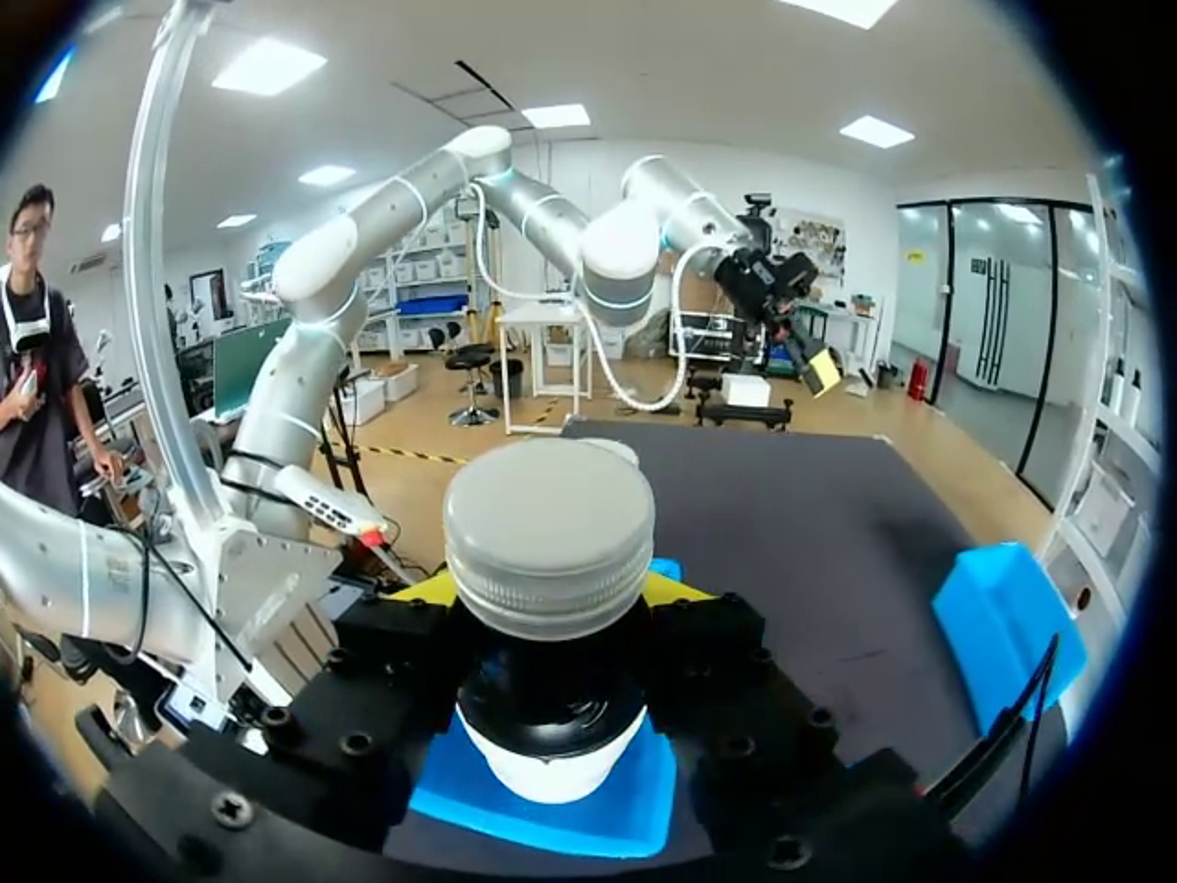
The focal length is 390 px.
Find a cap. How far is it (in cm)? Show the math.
Position in the image: (548, 516)
Endpoints: (445, 538), (651, 538)
Size in the image = 651 − 445 = 206 px
Physical size ≈ 4.1 cm
Depth = focal length × physical size / size in the image = 390 × 4.1 / 206 = 7.8 cm
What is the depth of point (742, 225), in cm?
39.8
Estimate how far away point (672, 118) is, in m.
2.73
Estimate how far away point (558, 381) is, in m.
3.19
